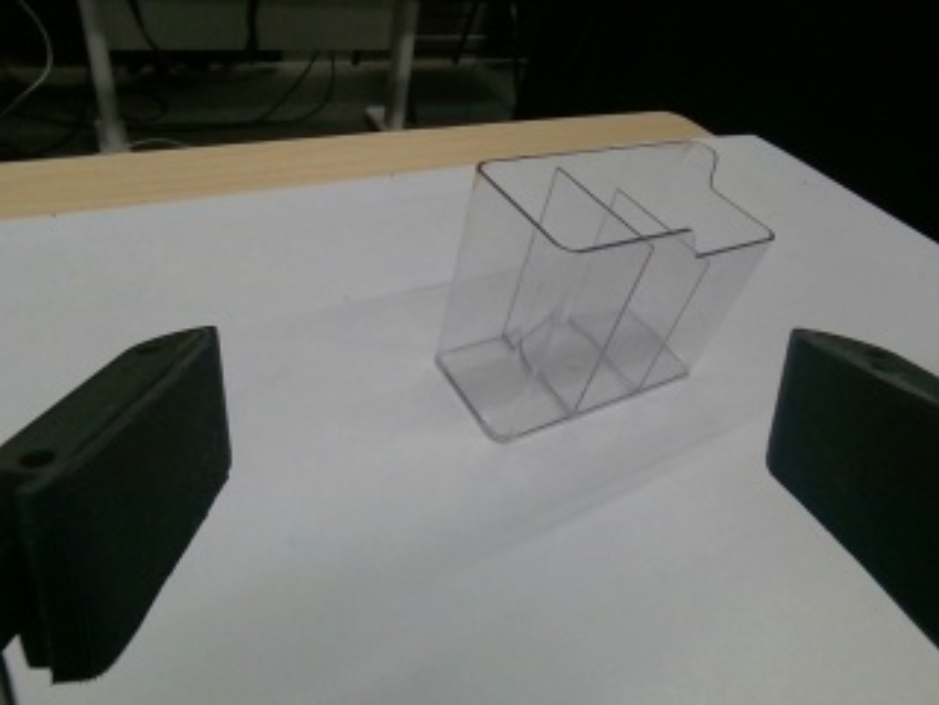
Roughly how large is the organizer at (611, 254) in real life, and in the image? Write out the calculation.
Actual size ≈ 14.5 cm
Edge pixels: (444, 321), (741, 212)
Apparent size = √((741 − 444)² + (321 − 212)²) = 316 px
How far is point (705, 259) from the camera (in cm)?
25.8
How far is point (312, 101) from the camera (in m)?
1.93
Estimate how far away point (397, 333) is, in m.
0.32
